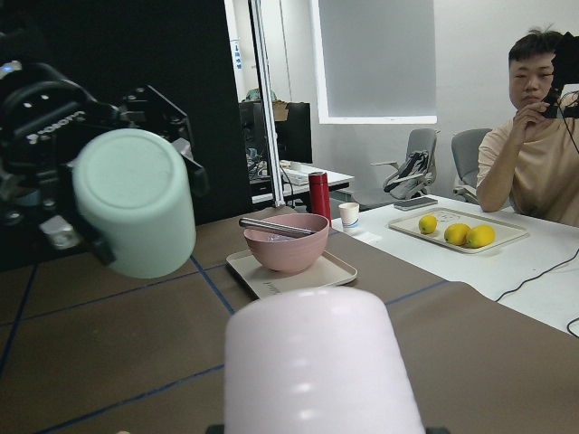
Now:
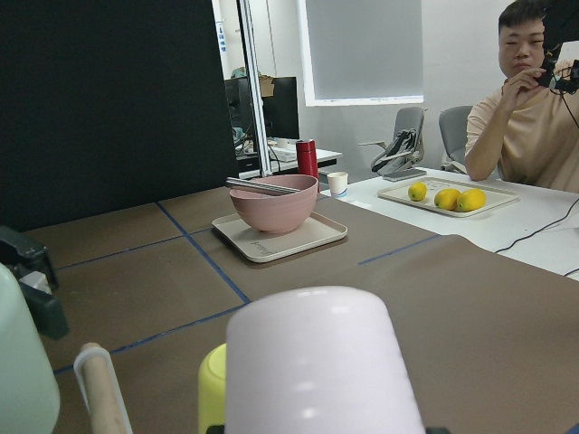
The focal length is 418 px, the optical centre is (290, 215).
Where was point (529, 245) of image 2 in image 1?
[537, 287]
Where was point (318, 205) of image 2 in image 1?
[330, 242]
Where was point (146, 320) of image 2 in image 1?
[163, 366]
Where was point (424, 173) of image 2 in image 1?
[435, 202]
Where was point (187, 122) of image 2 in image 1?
[204, 154]
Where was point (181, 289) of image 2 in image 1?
[196, 333]
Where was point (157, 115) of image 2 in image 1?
hidden
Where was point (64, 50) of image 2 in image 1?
[88, 89]
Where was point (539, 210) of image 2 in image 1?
[549, 247]
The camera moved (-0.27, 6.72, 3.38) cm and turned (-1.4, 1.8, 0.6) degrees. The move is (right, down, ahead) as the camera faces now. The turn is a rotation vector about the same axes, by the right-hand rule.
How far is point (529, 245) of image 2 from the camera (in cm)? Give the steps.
Same point in image 1: (537, 287)
Lens distortion: small
Corrected for the turn = (537, 287) rotated by (1.4, -1.8, -0.6) degrees = (519, 273)
Parallax in y = 273 - 245 = 28 px
Pixels from centre = 273 - 215 = 58 px
Depth = (focal length * move down - pixels from centre * move ahead) / parallax = (418 * 6.72 - 58 * 3.38) / 28 = (2808.96 - 196.04) / 28 = 2612.92 / 28 = 93.3 cm
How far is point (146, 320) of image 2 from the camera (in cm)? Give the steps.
Same point in image 1: (163, 366)
Lens distortion: small
Corrected for the turn = (163, 366) rotated by (1.4, -1.8, -0.6) degrees = (151, 357)
Parallax in y = 357 - 320 = 37 px
Pixels from centre = 357 - 215 = 142 px
Depth = (focal length * move down - pixels from centre * move ahead) / parallax = (418 * 6.72 - 142 * 3.38) / 37 = (2808.96 - 479.96) / 37 = 2329 / 37 = 62.9 cm
